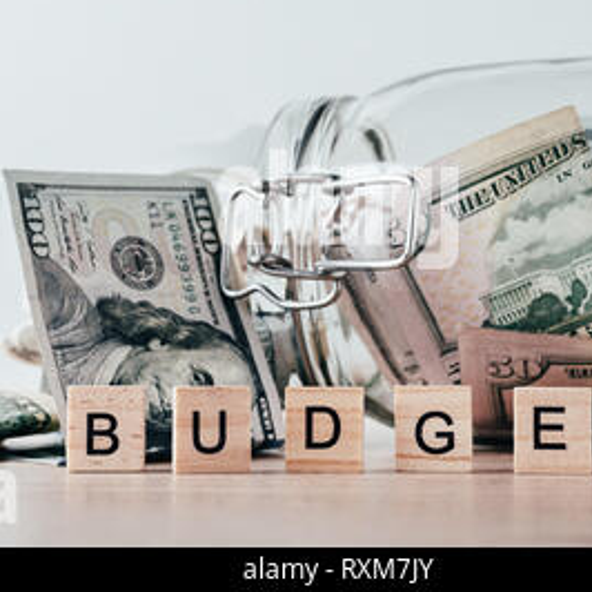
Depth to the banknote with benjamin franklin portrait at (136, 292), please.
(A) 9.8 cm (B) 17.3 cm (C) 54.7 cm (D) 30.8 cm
C
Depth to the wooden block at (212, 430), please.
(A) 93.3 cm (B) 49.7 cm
B
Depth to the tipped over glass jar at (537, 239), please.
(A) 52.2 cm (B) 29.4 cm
A
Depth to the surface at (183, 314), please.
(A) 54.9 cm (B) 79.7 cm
A
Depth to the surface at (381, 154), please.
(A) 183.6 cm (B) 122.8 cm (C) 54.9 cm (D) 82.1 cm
C
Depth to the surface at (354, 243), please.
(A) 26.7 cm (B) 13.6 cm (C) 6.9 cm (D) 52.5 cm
D
